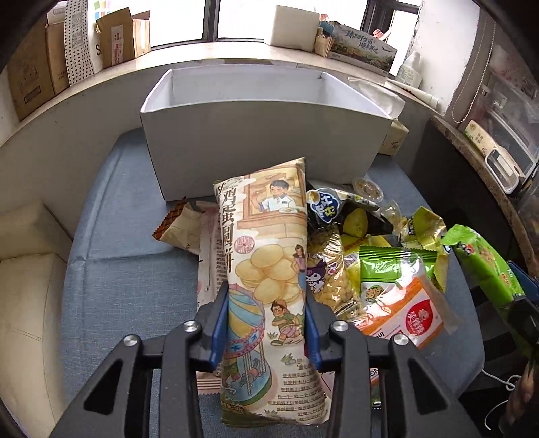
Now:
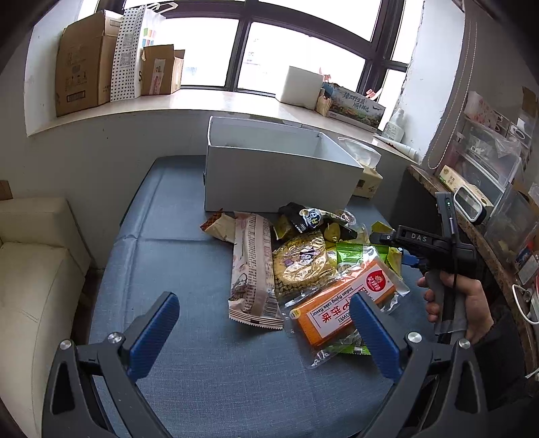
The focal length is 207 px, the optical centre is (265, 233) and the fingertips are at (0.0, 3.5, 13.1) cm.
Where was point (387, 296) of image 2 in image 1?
[431, 338]
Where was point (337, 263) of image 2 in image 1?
[361, 281]
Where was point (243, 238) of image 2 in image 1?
[210, 252]
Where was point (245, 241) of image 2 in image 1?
[212, 257]
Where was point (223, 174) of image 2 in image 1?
[172, 147]
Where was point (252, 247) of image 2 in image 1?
[222, 268]
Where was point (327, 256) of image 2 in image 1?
[345, 268]
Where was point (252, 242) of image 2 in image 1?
[222, 260]
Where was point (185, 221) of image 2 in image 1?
[140, 224]
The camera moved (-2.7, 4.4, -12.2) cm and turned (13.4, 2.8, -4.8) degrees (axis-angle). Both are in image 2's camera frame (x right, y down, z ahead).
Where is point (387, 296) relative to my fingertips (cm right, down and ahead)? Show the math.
Match in image 1: (431, 338)
Lens distortion: too large to triangulate
Estimated depth: about 21.0 cm
Right of the camera: about 14.7 cm
Down from the camera: about 7.6 cm
Offset = (right, down, depth) - fingertips = (14.7, 7.6, 21.0) - (0.0, 3.5, 13.1) = (14.7, 4.1, 7.9) cm
Would closing now pinch that exact spot? no
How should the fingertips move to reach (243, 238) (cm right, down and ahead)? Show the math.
Match in image 1: (210, 252)
Lens distortion: small
With the camera's turn undone = (210, 252) rotated by (-13.4, -2.8, 4.8) degrees = (192, 298)
Parallax in y = 298 - 238 = 60 px
Pixels from centre = 298 - 233 = 65 px
Depth = (focal length * move down - pixels from centre * move ahead) / parallax = (207 * 4.4 - 65 * (-12.2)) / 60 = (910.8 - (-793)) / 60 = 1703.8 / 60 = 28.4 cm
Right of the camera = (x - centre x) * depth / focal length = (243 - 265) * 28.4 / 207 = -3.0 cm
Down from the camera = (y - centre y) * depth / focal length = (238 - 233) * 28.4 / 207 = 0.7 cm
Offset = (right, down, depth) - fingertips = (-3.0, 0.7, 28.4) - (0.0, 3.5, 13.1) = (-3.0, -2.8, 15.3) cm
Would closing now pinch that exact spot? no
